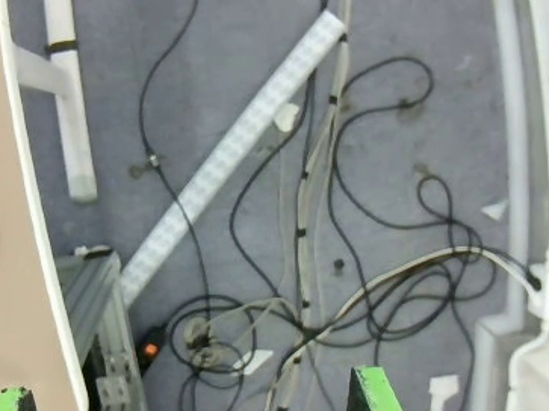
(1) Estimate depth: the spot at (x=362, y=256). [metres]
Solution: 1.31
(2) how far away is the spot at (x=448, y=390) from the camera in this shot
[metres]
Solution: 1.40
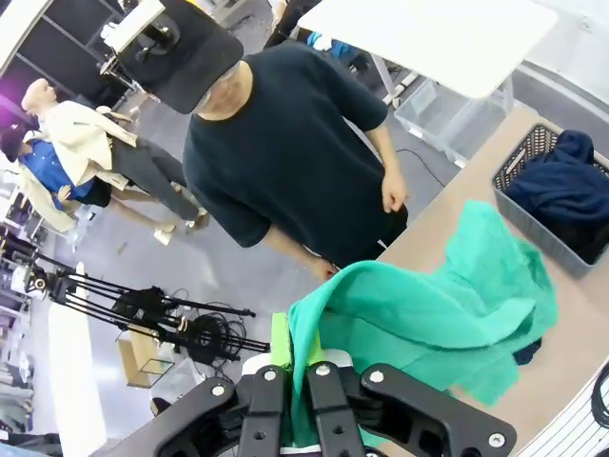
(3) Estimate depth: the person near (x=286, y=143). [metres]
Solution: 0.73
(4) how far away is the spot at (x=156, y=402) from the camera in this shot
[metres]
Solution: 1.99
